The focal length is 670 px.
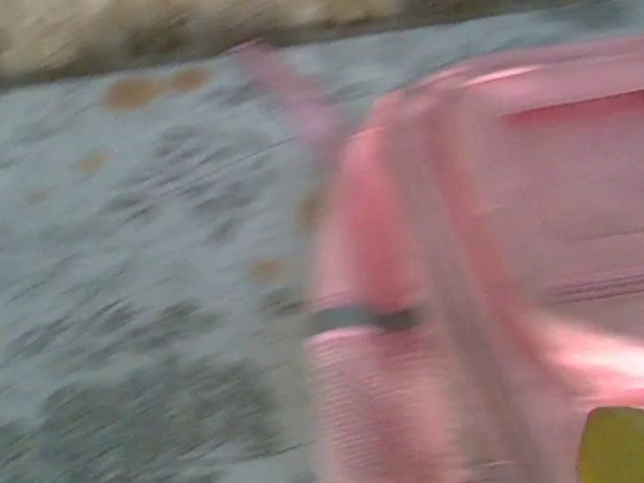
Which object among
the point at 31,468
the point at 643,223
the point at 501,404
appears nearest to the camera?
the point at 501,404

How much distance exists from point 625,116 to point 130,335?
0.232 metres

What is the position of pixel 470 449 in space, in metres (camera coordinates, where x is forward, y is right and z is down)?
(0.211, 0.044, 0.062)

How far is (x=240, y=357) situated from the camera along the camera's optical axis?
30.4 cm

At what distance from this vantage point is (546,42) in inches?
16.95

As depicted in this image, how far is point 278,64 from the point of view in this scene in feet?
1.457

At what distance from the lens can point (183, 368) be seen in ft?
0.991

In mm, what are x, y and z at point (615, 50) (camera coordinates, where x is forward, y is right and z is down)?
(290, 121, -80)

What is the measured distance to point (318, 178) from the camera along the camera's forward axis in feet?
1.223

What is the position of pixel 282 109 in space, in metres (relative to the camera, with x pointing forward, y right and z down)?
(0.414, -0.025, -0.082)

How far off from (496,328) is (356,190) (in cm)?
9.2

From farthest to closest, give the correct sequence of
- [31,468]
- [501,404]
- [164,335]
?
[164,335] > [31,468] > [501,404]

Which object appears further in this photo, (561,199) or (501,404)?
(561,199)

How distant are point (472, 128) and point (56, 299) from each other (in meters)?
0.217

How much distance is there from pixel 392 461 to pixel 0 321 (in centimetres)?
21.2

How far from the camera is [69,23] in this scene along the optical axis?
1.483 feet

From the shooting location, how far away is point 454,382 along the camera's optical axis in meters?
0.220

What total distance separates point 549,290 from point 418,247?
5.0 centimetres

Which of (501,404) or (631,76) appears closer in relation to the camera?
(501,404)

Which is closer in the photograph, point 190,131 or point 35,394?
point 35,394

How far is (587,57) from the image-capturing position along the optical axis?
28.8cm

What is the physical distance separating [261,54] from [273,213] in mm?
149

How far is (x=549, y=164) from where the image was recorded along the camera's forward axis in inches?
10.14
